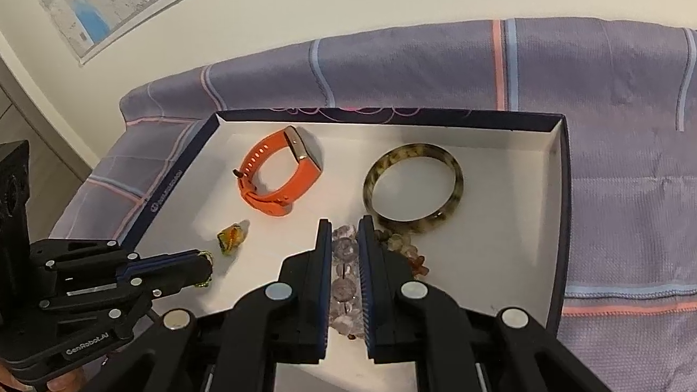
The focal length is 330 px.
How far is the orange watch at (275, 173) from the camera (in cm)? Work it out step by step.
Physical span ≈ 5.8 cm
Edge pixels: (249, 205), (303, 142)
Span in the image = sqrt((303 - 249)^2 + (205 - 142)^2) = 83 px
Distance from the camera = focal length * physical span / span in the image = 330 * 5.8 / 83 = 23.1 cm
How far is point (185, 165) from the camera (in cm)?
28.3
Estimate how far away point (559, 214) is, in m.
0.136
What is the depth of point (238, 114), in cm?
29.3
